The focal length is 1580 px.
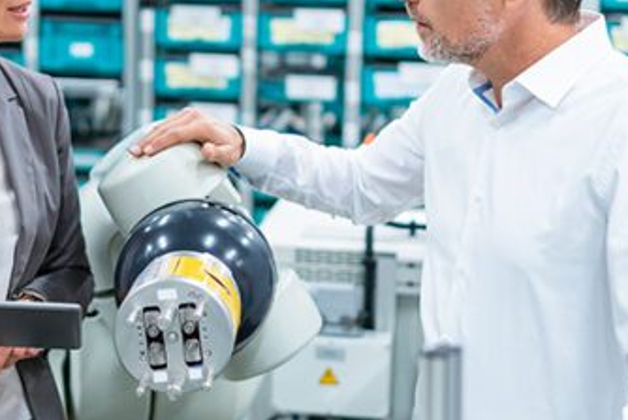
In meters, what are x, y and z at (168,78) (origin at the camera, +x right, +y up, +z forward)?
(-0.64, 0.58, 6.96)

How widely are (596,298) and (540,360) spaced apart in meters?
0.10

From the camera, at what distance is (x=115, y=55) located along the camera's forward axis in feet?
22.6

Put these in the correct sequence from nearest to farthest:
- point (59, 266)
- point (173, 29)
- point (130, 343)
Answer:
point (130, 343), point (59, 266), point (173, 29)

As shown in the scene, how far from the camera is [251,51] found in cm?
699

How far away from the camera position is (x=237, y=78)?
6.98 meters

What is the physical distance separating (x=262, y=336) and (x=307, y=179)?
26 cm

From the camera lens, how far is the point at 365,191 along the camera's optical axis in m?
2.31

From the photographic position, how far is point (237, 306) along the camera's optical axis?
1.89m

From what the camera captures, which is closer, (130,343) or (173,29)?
(130,343)

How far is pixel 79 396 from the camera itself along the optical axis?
7.86 feet

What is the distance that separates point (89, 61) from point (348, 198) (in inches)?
186

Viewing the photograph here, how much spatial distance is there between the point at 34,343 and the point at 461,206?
58 cm

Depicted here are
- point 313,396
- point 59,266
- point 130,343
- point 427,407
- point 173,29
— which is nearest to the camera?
point 427,407

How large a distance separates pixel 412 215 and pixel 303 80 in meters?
3.55

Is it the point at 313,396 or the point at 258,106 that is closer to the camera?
the point at 313,396

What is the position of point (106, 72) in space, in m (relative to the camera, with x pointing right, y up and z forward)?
(-0.92, 0.61, 6.94)

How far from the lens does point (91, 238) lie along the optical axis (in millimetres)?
2254

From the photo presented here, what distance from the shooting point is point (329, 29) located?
22.8 feet

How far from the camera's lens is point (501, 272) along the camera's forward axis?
6.12 feet

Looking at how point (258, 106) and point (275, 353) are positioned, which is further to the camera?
point (258, 106)

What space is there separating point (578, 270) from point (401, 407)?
5.62ft

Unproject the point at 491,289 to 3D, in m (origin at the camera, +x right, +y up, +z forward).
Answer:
(0.21, -0.09, 1.88)
